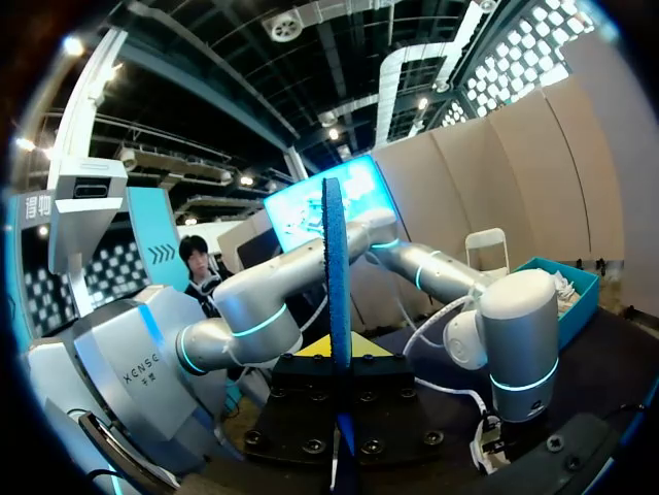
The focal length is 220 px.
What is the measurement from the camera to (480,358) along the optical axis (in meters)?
0.231

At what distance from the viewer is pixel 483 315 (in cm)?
18.9

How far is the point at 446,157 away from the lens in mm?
1825

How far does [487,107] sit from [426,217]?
425.8 centimetres

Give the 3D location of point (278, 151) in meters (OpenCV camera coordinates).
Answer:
(-1.784, -2.774, 5.232)

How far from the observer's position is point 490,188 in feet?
5.899

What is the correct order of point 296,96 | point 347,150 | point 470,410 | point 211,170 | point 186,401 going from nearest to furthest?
point 186,401 < point 470,410 < point 296,96 < point 211,170 < point 347,150

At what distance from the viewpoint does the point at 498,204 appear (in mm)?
1813

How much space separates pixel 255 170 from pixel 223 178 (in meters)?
0.932

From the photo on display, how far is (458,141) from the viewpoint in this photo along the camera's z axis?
176.6cm

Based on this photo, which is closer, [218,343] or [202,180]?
[218,343]

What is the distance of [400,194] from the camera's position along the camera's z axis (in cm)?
197.8

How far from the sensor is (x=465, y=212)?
6.239 ft

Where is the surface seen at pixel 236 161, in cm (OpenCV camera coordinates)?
(-290.3, -247.3, 494.0)

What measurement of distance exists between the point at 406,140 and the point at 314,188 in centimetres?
101.9

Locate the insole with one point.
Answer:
(335,299)

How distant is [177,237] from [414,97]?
623.9 cm

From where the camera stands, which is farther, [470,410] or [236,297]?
[470,410]
